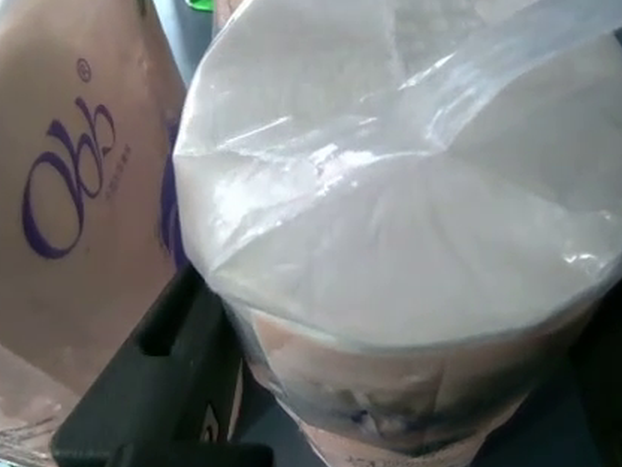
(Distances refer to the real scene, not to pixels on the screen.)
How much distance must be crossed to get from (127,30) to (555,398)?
22.4cm

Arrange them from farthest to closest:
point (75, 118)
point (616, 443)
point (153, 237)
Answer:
point (153, 237) > point (75, 118) > point (616, 443)

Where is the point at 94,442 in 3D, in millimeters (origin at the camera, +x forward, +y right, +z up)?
(71, -30, -29)

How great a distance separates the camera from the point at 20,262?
0.321 ft

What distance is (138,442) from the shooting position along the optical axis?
70 millimetres

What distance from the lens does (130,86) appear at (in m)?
0.14

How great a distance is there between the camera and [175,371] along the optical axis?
81mm

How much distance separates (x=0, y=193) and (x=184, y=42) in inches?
13.67

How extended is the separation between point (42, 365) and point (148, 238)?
43 millimetres

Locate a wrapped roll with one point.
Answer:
(422, 219)

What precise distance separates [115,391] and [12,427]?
70 millimetres

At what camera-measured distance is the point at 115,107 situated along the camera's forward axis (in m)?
0.13

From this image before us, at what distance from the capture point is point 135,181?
0.448 feet

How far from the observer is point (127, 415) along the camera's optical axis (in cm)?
7.4

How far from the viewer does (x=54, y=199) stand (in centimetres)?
10.4

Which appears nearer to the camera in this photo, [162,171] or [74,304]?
[74,304]

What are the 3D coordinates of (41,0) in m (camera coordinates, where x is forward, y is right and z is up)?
(0.100, -0.052, 0.046)

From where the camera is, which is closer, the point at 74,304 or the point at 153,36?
the point at 74,304
